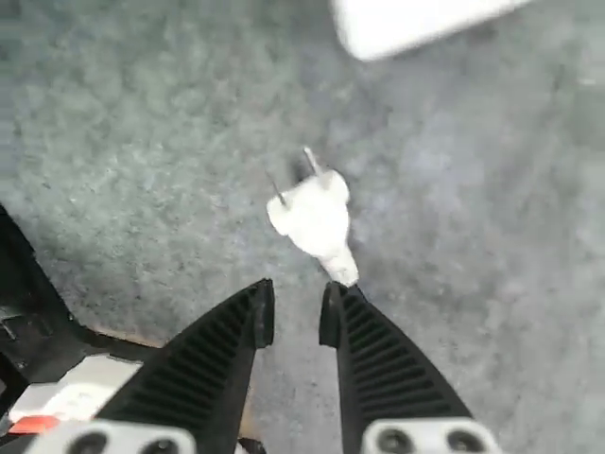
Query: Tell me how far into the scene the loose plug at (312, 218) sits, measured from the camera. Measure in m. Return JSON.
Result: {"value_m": 0.130}
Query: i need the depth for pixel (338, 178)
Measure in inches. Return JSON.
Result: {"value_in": 5.1}
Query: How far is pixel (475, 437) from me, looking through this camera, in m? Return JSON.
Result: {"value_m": 0.074}
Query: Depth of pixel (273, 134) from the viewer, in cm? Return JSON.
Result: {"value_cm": 12.4}
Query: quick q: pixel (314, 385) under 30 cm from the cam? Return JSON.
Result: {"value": true}
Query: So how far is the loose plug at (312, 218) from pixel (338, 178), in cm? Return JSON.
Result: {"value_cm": 1.5}
